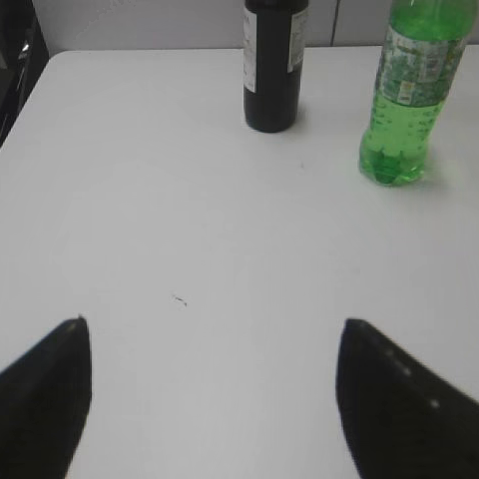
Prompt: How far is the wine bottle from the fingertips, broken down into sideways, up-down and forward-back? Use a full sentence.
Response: Expressed in the hand's own frame, the displacement to the wine bottle is 61 mm right, 56 mm up and 389 mm forward.

